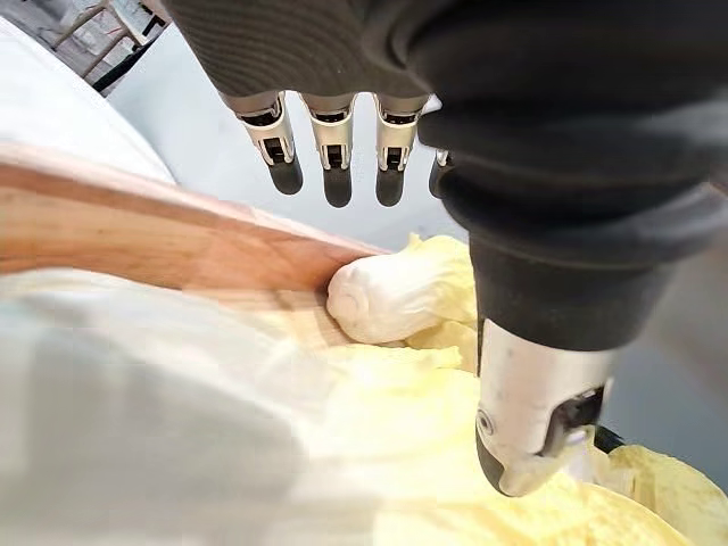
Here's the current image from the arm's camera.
Q: Farther one, pixel <182, 389> or pixel <330, 441>? Tell me briefly.
A: That would be pixel <330, 441>.
Q: Give me the direct distance from pixel <330, 441> to pixel <182, 389>. Tell me briefly.
A: Looks like 6.3 centimeters.
Q: Figure out whether pixel <267, 58> or pixel <356, 487> is nearer the camera. Tell me briefly.
A: It looks like pixel <267, 58> is nearer.
Q: In terms of distance to the camera, which is greater: pixel <283, 480> or pixel <480, 248>? Tell me briefly.
A: That's pixel <283, 480>.
Q: Pixel <67, 250> closer than 6 centimeters to the lens?
A: No
Q: need distance pixel <356, 487> to pixel <267, 58>
Tell me briefly.
A: It's about 15.0 centimeters.
